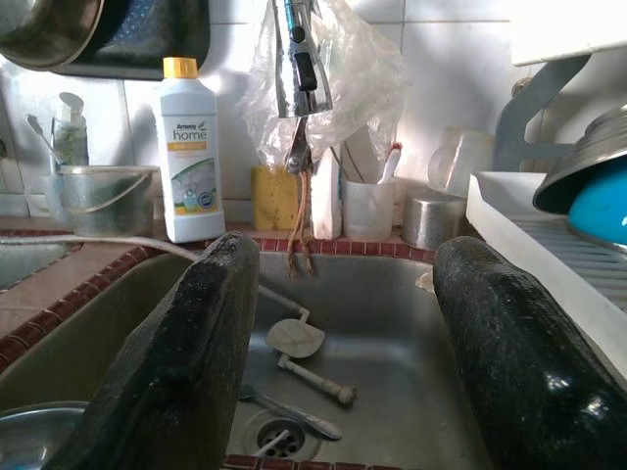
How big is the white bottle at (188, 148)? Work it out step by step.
Real size ~ 23.0 cm
Edges: (182, 58), (195, 241)
Apparent size = sqrt((195 - 182)**2 + (241 - 58)**2) = 183 px
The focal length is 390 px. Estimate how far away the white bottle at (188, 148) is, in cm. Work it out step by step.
Distance = focal length * real size / apparent size = 390 * 23.0 / 183 = 49.0 cm
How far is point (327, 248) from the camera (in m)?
0.535
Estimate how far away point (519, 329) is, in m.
0.062
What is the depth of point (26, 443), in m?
0.202
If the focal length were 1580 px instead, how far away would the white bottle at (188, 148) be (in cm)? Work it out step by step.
Distance = focal length * real size / apparent size = 1580 * 23.0 / 183 = 198.6 cm
